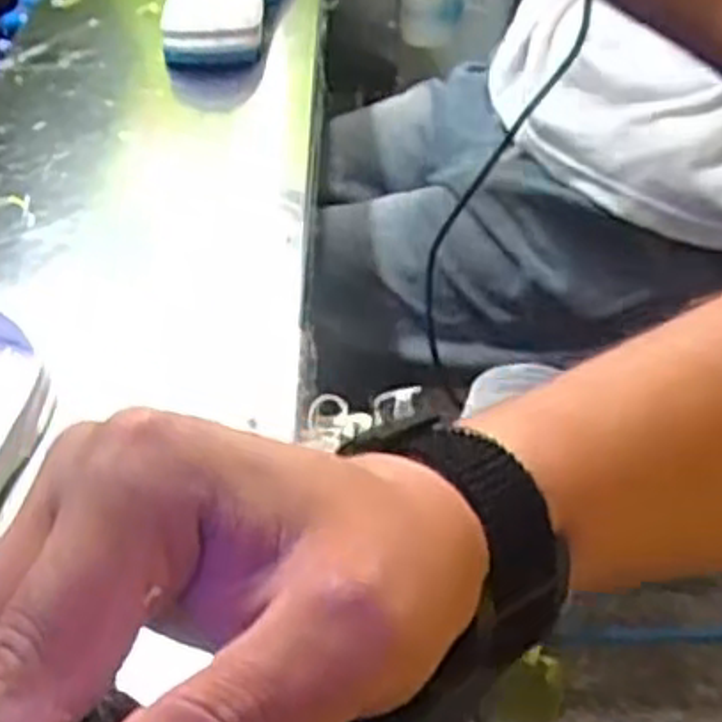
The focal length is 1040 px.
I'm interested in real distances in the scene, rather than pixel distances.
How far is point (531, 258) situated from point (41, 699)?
647mm

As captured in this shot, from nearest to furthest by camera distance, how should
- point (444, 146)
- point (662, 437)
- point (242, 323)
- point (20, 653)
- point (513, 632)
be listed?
point (20, 653) < point (513, 632) < point (662, 437) < point (242, 323) < point (444, 146)

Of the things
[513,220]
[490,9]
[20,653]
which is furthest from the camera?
[490,9]

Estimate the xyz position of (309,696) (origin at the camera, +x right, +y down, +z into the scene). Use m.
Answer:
(-0.009, 0.056, 0.174)

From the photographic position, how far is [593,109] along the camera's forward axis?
30.43 inches

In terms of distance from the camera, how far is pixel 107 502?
0.618ft

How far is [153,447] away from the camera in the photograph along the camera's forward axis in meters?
0.194

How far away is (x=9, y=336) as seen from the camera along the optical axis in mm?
498

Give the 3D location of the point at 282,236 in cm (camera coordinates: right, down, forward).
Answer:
(-5.9, -9.4, 77.7)

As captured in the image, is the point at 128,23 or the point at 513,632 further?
the point at 128,23

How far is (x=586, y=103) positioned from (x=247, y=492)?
0.645 meters

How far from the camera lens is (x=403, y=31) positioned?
43.19 inches

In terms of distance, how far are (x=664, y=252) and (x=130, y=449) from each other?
2.024ft

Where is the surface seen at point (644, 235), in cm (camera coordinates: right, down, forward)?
(20.0, -8.9, 74.2)

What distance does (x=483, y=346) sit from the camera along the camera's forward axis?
0.825 m

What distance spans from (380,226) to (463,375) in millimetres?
138

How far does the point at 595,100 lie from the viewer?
2.535 ft

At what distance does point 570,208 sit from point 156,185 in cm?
30.0

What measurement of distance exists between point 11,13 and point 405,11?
401 mm

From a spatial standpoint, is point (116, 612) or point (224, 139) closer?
point (116, 612)

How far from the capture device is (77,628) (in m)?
0.180

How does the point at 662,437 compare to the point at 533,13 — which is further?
the point at 533,13

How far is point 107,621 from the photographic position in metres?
0.184
